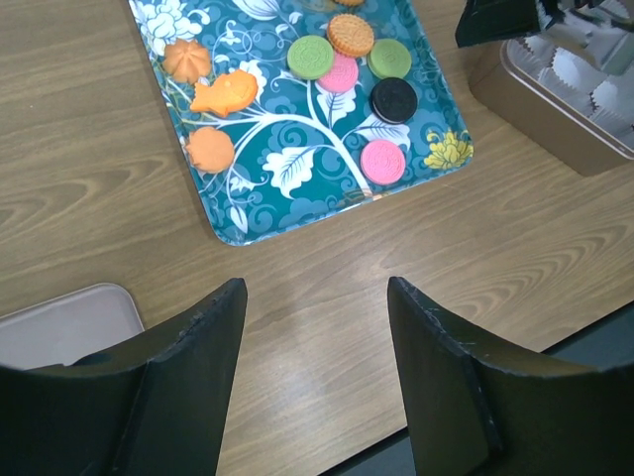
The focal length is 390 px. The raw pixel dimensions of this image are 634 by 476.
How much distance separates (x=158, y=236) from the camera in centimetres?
32.1

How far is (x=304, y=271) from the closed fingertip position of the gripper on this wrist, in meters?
0.19

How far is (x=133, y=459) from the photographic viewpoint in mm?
66

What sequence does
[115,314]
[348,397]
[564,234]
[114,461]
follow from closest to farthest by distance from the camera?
1. [114,461]
2. [115,314]
3. [348,397]
4. [564,234]

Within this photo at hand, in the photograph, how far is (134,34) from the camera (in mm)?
345

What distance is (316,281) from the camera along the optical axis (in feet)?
1.13

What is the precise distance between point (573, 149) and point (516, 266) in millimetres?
139

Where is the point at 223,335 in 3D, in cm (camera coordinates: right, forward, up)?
(-2.9, 11.5, -2.8)

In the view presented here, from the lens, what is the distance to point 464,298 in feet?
1.22

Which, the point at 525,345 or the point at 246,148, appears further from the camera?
the point at 525,345

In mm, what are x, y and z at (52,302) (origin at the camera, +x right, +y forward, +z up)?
(-205, 293, -47)

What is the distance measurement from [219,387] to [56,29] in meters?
0.37

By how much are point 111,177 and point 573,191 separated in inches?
18.25

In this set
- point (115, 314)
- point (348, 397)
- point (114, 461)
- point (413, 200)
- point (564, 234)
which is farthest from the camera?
point (564, 234)

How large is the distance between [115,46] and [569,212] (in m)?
0.48

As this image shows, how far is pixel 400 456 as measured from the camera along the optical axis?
1.089ft

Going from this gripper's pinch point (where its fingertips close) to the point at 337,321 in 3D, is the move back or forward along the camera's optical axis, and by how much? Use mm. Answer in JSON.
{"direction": "forward", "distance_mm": 192}

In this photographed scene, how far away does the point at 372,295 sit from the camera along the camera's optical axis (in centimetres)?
35.3

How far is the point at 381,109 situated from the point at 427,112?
0.06m

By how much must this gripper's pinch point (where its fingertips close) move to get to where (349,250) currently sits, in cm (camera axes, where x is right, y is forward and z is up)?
(2.8, 20.5, 0.9)

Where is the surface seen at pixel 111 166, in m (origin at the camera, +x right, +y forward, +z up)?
(-0.175, 0.322, 0.063)

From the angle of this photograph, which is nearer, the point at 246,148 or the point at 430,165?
the point at 246,148

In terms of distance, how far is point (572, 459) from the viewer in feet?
0.16

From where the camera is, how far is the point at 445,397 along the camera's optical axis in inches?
3.36

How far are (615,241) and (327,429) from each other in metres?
0.37

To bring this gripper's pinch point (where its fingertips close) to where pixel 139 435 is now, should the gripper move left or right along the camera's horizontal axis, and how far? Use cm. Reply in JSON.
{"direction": "left", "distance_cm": 2.8}

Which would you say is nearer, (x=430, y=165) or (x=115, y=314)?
(x=115, y=314)
